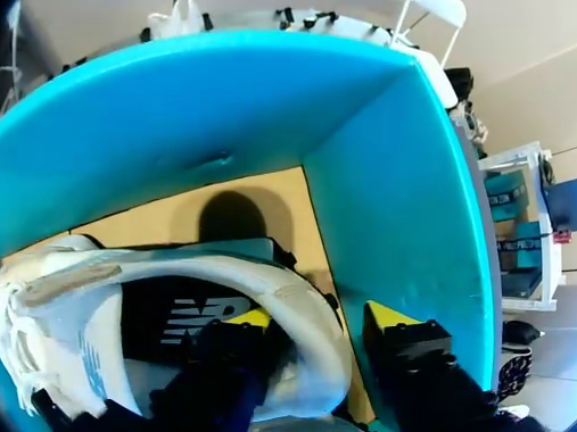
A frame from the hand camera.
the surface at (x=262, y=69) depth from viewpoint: 2.6 inches
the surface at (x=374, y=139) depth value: 4.2 inches
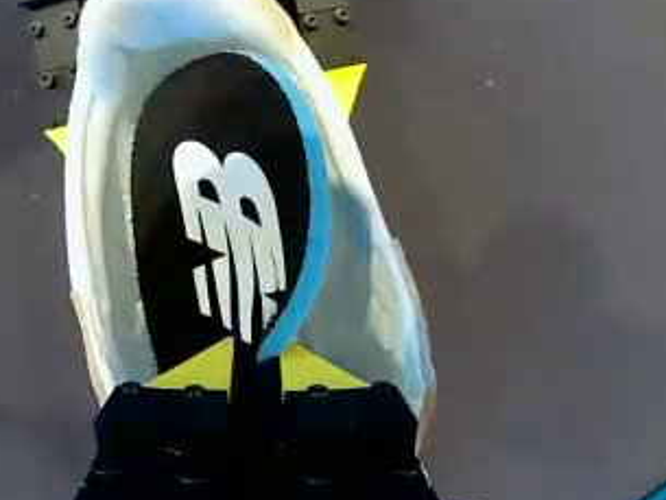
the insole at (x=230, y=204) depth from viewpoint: 4.5 inches
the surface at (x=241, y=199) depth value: 4.4 inches
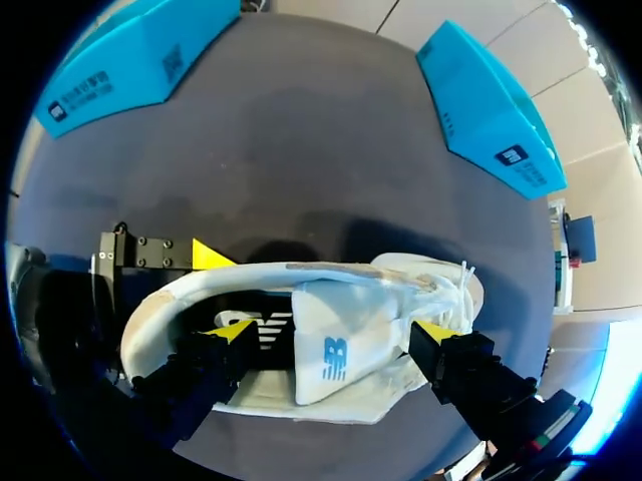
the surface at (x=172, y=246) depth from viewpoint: 4.2 inches
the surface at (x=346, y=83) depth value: 9.1 inches
